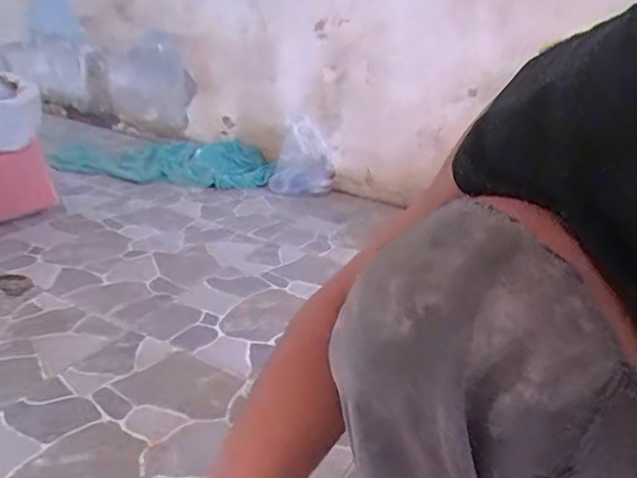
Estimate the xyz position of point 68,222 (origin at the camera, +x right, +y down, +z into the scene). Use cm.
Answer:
(-47.8, -3.1, 108.7)

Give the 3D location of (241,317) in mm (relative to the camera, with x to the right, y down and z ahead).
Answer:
(-125, 128, 925)

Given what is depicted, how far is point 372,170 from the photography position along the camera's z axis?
1.41 meters

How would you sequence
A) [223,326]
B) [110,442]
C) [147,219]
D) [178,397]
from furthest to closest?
1. [147,219]
2. [223,326]
3. [178,397]
4. [110,442]

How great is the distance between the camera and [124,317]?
0.88 m

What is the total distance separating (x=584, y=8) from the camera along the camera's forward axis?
1.29 metres

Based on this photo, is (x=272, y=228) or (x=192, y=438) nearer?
(x=192, y=438)

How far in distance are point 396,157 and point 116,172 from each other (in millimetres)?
664

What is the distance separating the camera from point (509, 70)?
1.35 m

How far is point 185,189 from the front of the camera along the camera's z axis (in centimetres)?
132.7

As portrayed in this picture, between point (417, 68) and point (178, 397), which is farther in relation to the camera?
point (417, 68)

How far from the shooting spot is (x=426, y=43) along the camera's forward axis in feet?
4.27

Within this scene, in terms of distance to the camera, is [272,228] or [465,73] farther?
[465,73]

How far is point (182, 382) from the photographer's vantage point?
766mm

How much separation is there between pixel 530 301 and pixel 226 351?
68.9cm

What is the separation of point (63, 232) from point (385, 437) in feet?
3.15

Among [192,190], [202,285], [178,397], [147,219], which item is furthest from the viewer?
[192,190]

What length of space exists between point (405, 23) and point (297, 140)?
1.158 ft

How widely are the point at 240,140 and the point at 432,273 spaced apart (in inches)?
50.79

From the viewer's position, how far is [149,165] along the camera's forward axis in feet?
4.36

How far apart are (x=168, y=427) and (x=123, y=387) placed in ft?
0.32

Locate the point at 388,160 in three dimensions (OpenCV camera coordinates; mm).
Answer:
(175, -194, 1409)

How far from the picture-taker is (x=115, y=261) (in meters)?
1.02
